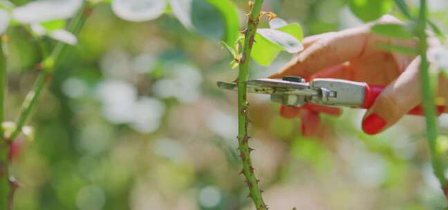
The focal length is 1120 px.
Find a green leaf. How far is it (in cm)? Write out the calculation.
Position in the image: (272, 48)
Opposite edges: (252, 58), (300, 27)
Span in pixels = √((300 - 252)² + (58 - 27)²) = 57 px
Real span ≈ 4.0 cm
Depth = focal length × real span / span in pixels = 1120 × 4.0 / 57 = 78.6 cm
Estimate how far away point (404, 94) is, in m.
0.845
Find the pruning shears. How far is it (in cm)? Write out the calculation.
Position in the image: (319, 92)
Opposite edges: (217, 82), (443, 107)
Span in pixels = √((443 - 217)² + (107 - 82)²) = 227 px
Real span ≈ 17.4 cm
Depth = focal length × real span / span in pixels = 1120 × 17.4 / 227 = 85.9 cm
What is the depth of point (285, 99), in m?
0.869
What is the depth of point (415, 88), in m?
0.844
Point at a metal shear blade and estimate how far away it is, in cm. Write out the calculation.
Position in the image: (273, 87)
Opposite edges: (217, 83), (318, 92)
Span in pixels = √((318 - 217)² + (92 - 83)²) = 101 px
Real span ≈ 7.5 cm
Depth = focal length × real span / span in pixels = 1120 × 7.5 / 101 = 83.2 cm
